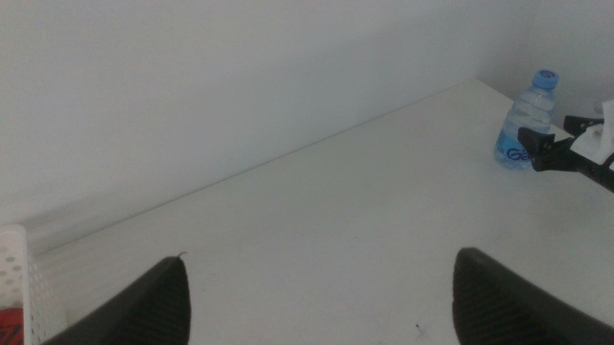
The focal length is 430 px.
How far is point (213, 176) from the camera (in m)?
0.700
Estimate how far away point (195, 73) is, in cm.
57.2
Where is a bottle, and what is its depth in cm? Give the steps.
Location: (530, 114)
Edge pixels: (505, 167), (553, 72)
Apparent size = √((553 - 505)² + (167 - 72)²) = 106 px
Real size ≈ 16.2 cm
Distance = focal length × real size / apparent size = 430 × 16.2 / 106 = 65.7 cm
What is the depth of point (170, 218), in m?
0.657
